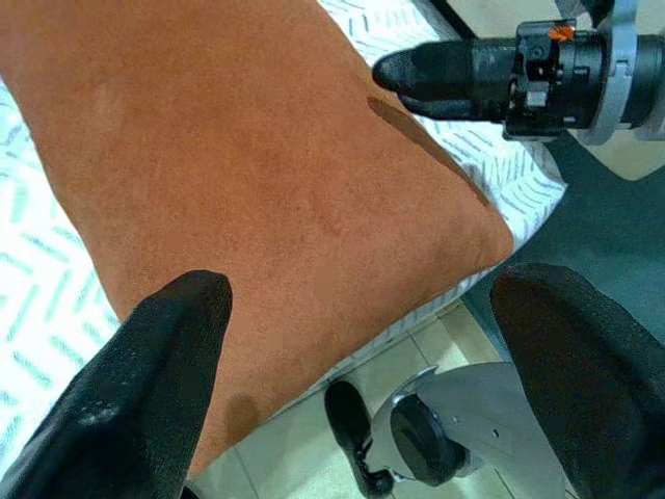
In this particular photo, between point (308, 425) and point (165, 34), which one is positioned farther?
point (308, 425)

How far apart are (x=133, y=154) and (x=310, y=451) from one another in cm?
57.3

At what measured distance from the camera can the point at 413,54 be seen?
23.1cm

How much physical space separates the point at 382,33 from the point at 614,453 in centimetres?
44.8

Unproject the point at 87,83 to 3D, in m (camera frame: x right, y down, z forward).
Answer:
(-0.163, -0.110, 0.271)

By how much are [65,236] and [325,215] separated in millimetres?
171

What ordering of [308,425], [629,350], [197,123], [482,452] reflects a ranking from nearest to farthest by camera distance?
[629,350]
[197,123]
[482,452]
[308,425]

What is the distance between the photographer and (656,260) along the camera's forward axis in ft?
1.563

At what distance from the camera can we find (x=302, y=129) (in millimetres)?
273

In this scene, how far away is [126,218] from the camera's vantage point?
0.244m

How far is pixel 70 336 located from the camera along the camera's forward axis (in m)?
0.246

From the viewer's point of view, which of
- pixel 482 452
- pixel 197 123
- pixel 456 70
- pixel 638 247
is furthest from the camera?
pixel 638 247

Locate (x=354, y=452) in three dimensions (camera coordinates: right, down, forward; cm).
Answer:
(3.2, 30.7, 62.5)

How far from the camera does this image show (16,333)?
0.238 meters

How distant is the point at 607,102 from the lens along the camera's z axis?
204 mm

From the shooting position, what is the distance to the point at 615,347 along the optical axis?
0.064m

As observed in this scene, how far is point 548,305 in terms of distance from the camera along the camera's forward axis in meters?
0.080

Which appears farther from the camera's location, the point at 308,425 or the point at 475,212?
the point at 308,425

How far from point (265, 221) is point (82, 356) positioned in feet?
0.444

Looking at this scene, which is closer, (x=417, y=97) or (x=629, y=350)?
(x=629, y=350)

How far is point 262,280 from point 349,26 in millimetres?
313

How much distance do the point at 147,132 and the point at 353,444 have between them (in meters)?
0.544

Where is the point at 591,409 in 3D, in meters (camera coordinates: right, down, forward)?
(0.043, 0.026, 0.068)
